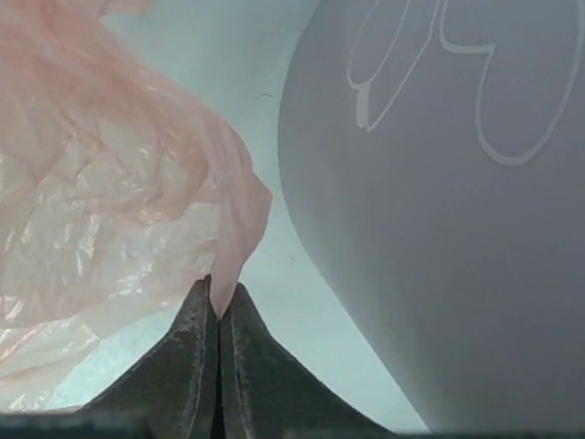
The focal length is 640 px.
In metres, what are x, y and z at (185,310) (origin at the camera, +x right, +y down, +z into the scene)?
(-0.021, 0.017, 0.120)

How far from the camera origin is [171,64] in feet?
0.828

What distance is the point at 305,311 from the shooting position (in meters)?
0.291

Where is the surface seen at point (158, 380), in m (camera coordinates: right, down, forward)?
(-0.019, 0.022, 0.087)

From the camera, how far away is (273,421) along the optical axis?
0.073 m

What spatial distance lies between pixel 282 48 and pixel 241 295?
15.5 centimetres

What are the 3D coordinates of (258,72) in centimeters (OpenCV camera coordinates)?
(-1.5, -6.0, 26.2)

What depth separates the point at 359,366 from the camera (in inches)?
12.04

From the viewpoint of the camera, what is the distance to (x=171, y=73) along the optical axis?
0.253 m

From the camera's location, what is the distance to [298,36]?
0.263 meters

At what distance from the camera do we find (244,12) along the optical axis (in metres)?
0.255

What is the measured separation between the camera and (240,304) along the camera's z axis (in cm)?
12.7

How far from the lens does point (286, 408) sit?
0.079 meters
